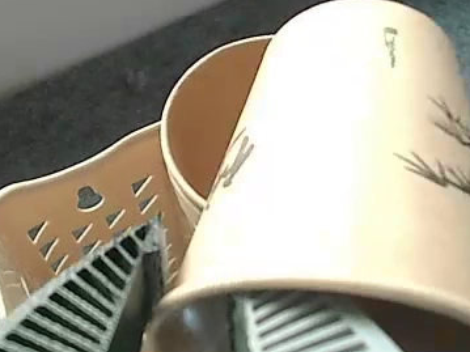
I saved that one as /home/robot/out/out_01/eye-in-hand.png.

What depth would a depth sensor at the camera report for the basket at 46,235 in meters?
0.249

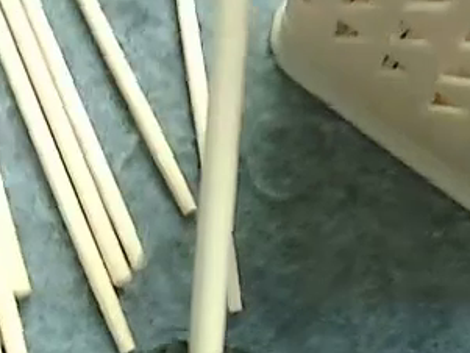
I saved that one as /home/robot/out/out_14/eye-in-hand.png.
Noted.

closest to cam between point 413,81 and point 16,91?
point 413,81

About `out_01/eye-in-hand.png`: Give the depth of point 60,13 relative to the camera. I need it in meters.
0.431

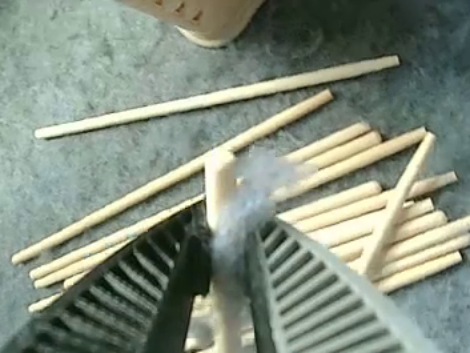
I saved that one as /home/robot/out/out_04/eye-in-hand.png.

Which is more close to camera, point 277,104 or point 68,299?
point 68,299

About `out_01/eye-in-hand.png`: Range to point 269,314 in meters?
0.097

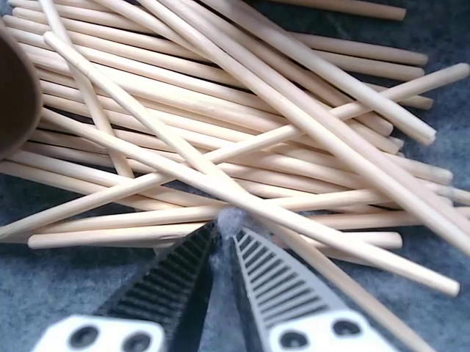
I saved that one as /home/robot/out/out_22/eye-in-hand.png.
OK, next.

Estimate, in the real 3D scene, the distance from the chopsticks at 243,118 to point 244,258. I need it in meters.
0.058

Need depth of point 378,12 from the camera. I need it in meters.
0.135

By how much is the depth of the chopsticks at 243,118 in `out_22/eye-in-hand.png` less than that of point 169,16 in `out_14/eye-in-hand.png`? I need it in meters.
0.095

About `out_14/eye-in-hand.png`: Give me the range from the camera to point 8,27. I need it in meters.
0.220

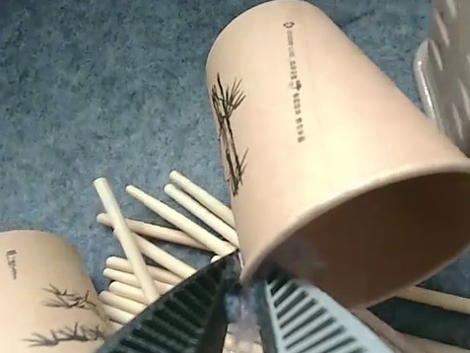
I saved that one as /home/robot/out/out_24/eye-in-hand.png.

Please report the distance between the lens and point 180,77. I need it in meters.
0.231

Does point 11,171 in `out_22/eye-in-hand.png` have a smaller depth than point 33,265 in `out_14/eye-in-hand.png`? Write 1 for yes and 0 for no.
1

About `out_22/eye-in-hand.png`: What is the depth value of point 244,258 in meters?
0.099

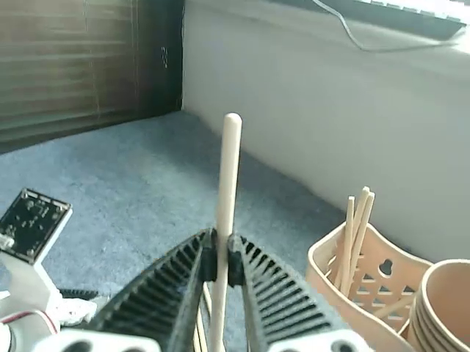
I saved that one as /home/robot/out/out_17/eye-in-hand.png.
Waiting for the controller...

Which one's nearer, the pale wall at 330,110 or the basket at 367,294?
basket

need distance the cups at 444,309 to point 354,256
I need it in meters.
0.069

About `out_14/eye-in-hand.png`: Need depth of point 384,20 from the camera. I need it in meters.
0.172

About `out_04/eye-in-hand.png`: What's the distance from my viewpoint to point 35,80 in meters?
0.328

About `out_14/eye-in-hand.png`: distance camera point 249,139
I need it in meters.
0.213

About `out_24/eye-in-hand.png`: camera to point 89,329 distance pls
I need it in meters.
0.149

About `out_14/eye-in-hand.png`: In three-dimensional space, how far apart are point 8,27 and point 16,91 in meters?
0.022

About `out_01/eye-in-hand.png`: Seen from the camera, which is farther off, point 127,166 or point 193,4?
point 193,4

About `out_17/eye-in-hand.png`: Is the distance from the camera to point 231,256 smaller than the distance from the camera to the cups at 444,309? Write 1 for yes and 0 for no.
1

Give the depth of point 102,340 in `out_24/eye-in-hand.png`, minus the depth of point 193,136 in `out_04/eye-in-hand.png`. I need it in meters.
-0.138

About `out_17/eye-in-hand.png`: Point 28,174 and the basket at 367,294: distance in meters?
0.525

